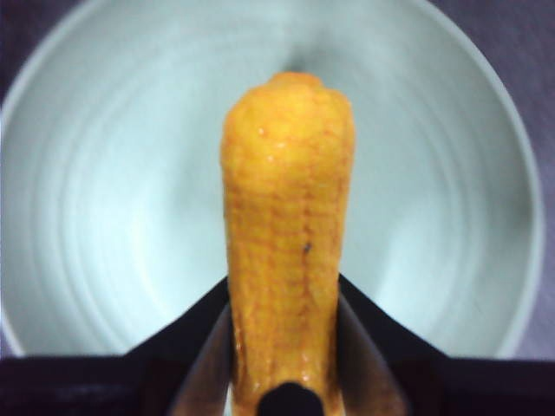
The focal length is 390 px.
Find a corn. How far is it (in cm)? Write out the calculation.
Pixel: (287, 242)
Edge pixels: (227, 243), (341, 243)
Apparent size = 341 - 227 = 114 px
Physical size ~ 2.9 cm
Depth = focal length * physical size / apparent size = 390 * 2.9 / 114 = 9.9 cm
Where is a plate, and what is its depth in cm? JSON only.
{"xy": [94, 217], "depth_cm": 15.8}
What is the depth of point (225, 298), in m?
0.108
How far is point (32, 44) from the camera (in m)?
0.149
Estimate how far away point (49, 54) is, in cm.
12.6
